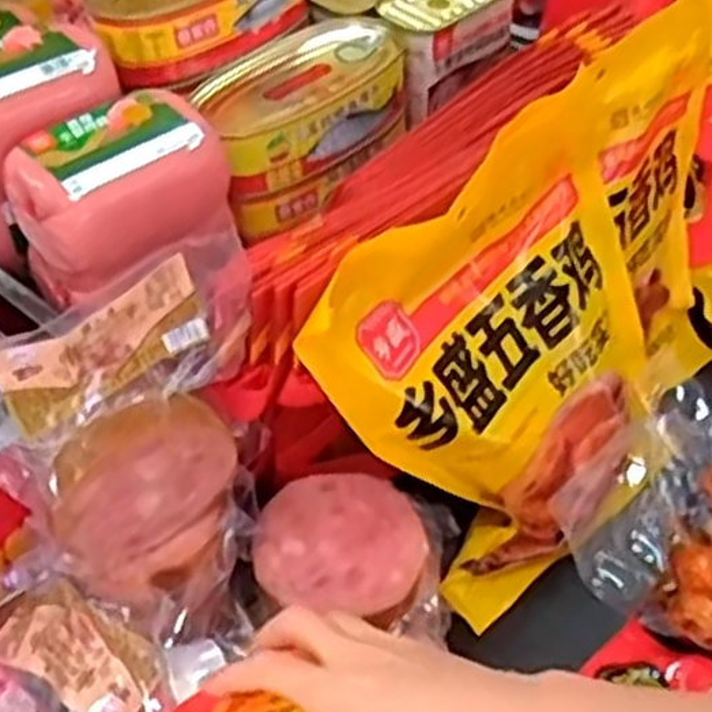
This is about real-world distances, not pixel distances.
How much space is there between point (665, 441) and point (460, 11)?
0.309 m

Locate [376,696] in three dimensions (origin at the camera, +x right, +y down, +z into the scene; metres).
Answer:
(0.009, 0.146, 0.452)

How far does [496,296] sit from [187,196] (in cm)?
18.8

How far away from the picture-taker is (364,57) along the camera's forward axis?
607mm

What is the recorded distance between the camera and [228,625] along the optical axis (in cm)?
59.5

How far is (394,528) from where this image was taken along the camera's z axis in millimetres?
602

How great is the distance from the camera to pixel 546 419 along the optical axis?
2.028 feet

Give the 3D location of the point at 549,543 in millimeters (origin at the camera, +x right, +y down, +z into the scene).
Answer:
(119, 115, 644)

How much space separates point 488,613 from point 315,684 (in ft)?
0.682

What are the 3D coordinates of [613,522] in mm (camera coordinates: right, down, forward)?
(162, 104, 656)

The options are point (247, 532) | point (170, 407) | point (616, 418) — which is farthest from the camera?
point (616, 418)

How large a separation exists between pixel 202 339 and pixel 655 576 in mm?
322

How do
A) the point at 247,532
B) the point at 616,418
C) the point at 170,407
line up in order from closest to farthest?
the point at 170,407, the point at 247,532, the point at 616,418

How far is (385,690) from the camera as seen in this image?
0.452m

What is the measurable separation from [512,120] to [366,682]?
28.9 centimetres

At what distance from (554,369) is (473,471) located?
0.079m

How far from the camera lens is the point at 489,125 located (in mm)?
571

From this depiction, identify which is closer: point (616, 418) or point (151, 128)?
point (151, 128)

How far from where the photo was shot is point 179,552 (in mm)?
549

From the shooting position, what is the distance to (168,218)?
0.534 metres

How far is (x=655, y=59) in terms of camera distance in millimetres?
606

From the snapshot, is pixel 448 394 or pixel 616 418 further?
pixel 616 418

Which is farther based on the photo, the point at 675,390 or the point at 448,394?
the point at 675,390
